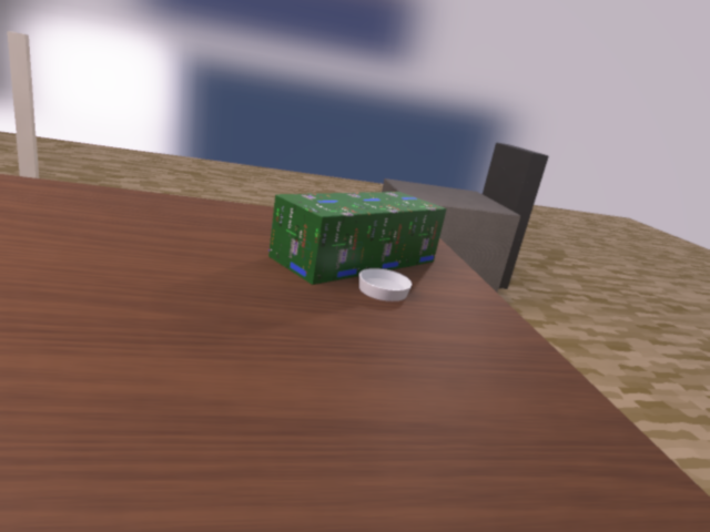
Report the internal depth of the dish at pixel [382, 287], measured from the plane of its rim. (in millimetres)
11 millimetres.

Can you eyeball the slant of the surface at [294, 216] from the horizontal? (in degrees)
90°.

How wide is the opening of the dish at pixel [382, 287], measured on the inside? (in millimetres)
58 millimetres.

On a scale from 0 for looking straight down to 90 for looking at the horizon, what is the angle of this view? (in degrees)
70°.

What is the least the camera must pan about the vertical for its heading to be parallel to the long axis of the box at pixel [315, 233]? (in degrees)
44°.

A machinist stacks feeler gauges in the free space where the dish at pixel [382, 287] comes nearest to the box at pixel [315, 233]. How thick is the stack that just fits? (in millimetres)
12 millimetres.

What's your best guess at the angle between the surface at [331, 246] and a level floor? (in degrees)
90°.

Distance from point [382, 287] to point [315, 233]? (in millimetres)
102 millimetres.

